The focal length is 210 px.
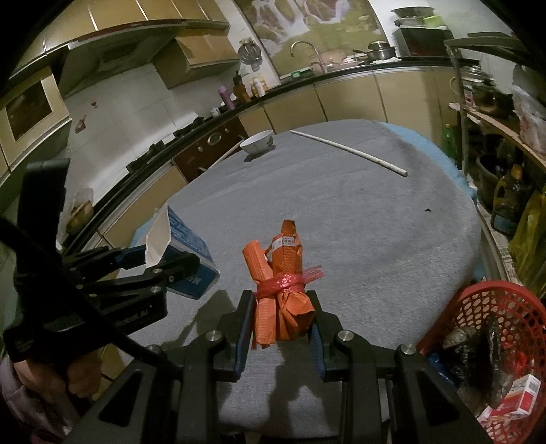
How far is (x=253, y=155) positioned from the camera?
65.6 centimetres

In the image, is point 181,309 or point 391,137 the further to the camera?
point 391,137

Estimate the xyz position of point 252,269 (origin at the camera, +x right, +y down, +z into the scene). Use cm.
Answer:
(-1.4, 1.8, 12.2)

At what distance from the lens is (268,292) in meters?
0.10

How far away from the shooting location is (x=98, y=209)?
0.82 m

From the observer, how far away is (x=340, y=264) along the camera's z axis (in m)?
0.22

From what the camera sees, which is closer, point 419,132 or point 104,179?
point 104,179

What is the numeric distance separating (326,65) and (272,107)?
663 millimetres

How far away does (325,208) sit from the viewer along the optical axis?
302 mm

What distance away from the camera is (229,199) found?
465 mm

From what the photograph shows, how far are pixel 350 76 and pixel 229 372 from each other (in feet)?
4.98

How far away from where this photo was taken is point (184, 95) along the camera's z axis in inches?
52.01

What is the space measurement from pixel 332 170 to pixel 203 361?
15.14 inches

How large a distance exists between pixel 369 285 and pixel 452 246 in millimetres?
104

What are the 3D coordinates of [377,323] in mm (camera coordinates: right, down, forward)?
(88, 72, 156)

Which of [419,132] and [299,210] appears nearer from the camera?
[299,210]

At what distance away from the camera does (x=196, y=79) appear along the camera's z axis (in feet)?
4.47
